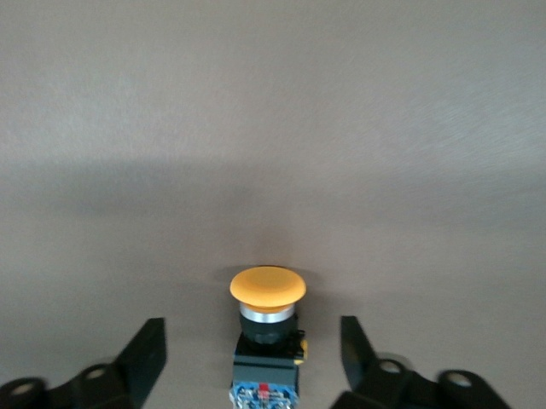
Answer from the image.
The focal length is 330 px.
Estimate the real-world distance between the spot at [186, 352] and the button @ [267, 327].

I get 66 millimeters.

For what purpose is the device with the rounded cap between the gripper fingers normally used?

Pressing to operate a switch

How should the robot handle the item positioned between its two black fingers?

Grip it gently by the body at its lower end, avoiding pressure on the domed cap.

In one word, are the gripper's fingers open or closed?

Open

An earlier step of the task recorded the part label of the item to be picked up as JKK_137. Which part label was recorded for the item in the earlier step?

The recorded part label was JKK_137.

